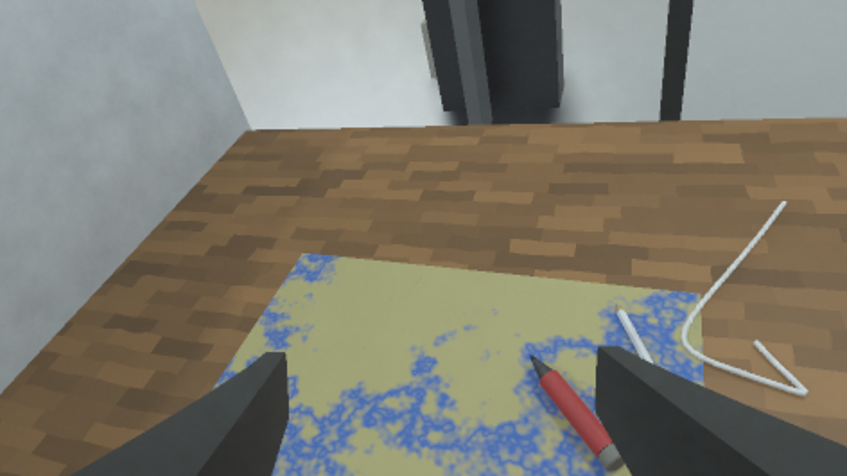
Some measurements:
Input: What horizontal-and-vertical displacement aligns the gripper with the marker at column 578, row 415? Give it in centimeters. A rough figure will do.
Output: 12 centimeters to the right; 14 centimeters down
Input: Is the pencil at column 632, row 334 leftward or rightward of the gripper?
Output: right
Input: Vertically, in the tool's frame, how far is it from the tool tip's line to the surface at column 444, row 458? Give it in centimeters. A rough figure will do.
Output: 18 centimeters down
